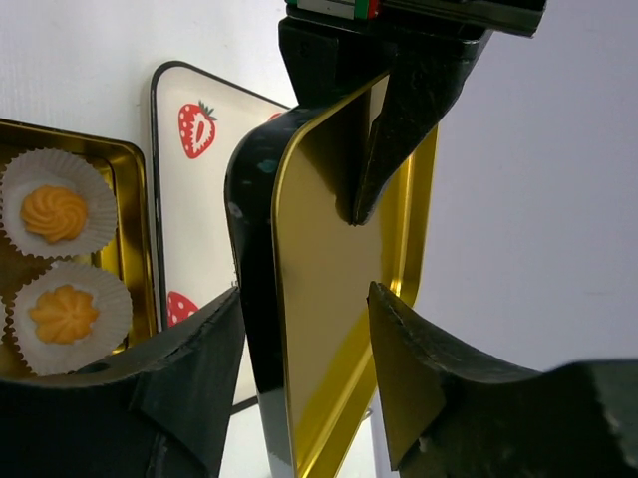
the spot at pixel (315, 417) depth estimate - 0.186m
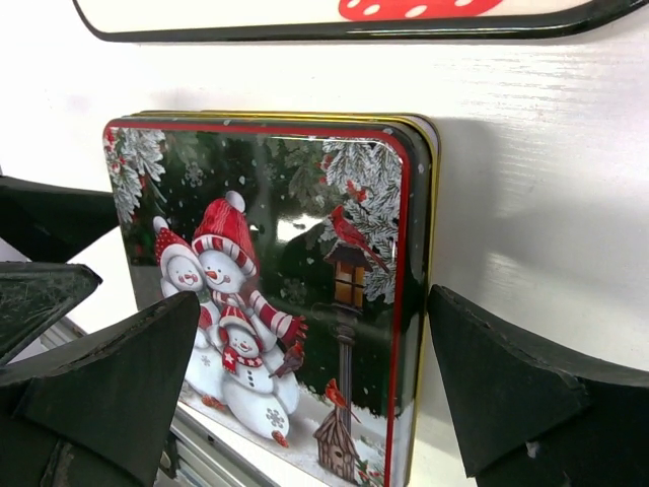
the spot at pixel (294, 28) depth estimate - 0.185m
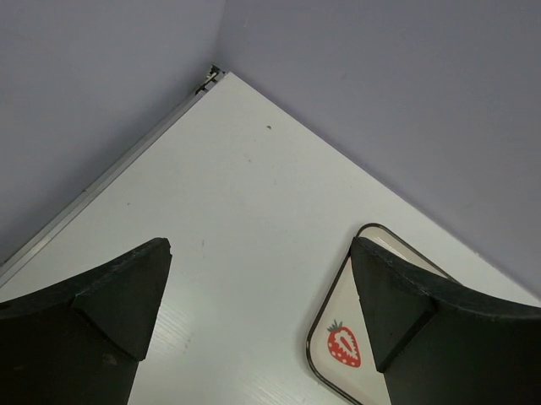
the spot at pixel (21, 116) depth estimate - 0.299m
